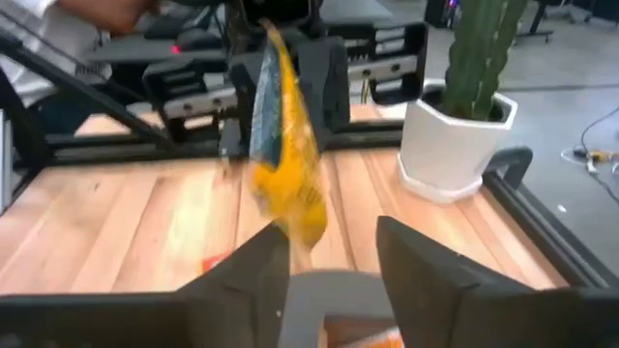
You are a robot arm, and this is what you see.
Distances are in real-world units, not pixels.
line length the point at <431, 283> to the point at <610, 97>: 150.3 in.
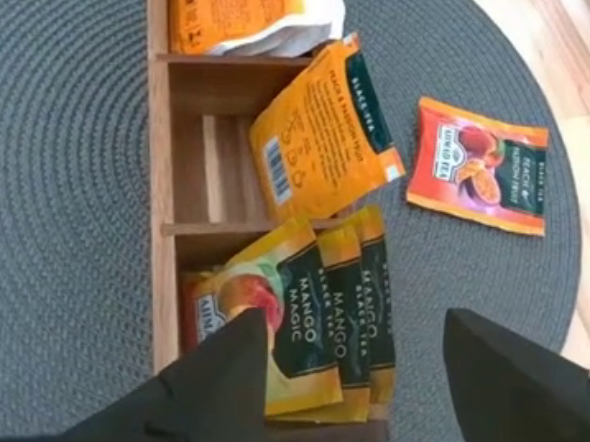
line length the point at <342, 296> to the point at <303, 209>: 2.1 in.
